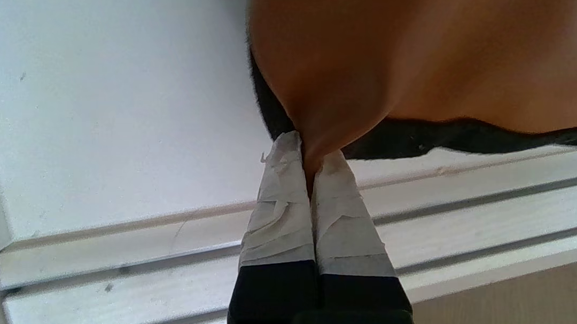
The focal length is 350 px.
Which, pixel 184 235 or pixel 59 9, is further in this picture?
pixel 184 235

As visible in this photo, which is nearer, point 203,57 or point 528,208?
point 203,57

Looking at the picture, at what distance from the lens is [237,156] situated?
0.21m

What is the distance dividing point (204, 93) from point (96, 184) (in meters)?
0.08

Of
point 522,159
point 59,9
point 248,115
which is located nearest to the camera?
point 59,9

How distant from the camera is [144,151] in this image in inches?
7.62

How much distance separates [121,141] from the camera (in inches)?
7.40

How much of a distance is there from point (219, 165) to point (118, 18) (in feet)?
0.31

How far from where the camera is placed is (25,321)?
18.2cm

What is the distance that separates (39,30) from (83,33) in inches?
0.71

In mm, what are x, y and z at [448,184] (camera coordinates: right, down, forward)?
(114, 16, 257)

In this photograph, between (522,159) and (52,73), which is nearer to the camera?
(52,73)

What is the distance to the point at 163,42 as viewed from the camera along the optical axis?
0.17m

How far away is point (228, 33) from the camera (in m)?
0.18

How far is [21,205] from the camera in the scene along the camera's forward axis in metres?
0.17

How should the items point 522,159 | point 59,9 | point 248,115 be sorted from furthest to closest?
point 522,159
point 248,115
point 59,9

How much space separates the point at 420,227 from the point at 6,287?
0.25 meters

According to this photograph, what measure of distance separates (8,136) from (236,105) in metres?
0.11

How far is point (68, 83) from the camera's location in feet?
0.55

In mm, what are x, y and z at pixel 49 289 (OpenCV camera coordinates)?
(-134, 71, 188)

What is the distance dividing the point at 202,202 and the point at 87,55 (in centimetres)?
10.0

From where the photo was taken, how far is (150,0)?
166mm

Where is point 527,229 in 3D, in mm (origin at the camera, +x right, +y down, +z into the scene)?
(187, 53, 284)
